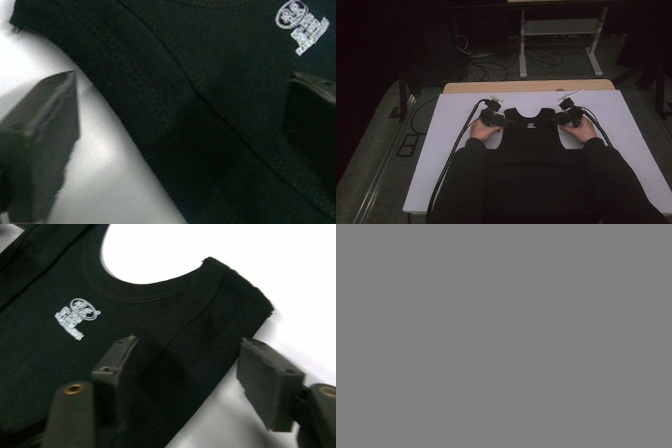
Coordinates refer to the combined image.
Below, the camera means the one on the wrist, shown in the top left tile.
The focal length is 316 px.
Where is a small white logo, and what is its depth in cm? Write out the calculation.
Location: (303, 25)
Endpoints: (281, 6), (316, 41)
Apparent span = √((316 - 281)² + (41 - 6)²) = 49 px
True span ≈ 2.4 cm
Depth = focal length × true span / apparent span = 316 × 2.4 / 49 = 15.5 cm
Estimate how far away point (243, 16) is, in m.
0.144
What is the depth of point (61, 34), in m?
0.114
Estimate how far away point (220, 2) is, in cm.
14.3
